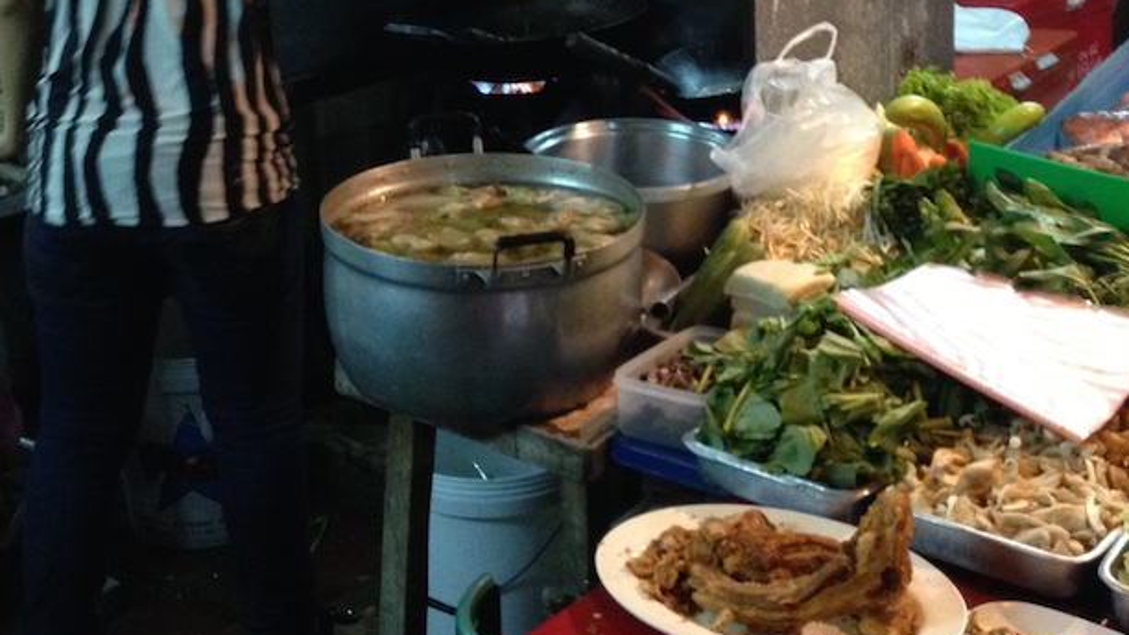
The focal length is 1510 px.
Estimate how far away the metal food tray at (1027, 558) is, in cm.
201.6
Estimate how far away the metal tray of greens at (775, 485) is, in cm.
218.2
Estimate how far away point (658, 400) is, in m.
2.37
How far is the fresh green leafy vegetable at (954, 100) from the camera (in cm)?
366.4
